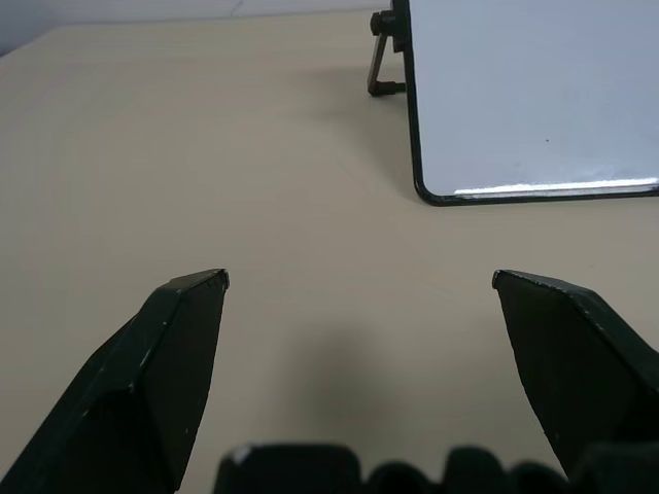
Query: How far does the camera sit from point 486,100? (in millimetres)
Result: 230
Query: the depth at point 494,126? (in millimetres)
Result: 227
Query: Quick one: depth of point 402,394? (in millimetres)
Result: 132
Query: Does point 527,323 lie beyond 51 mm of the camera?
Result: yes
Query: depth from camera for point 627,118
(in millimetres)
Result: 224
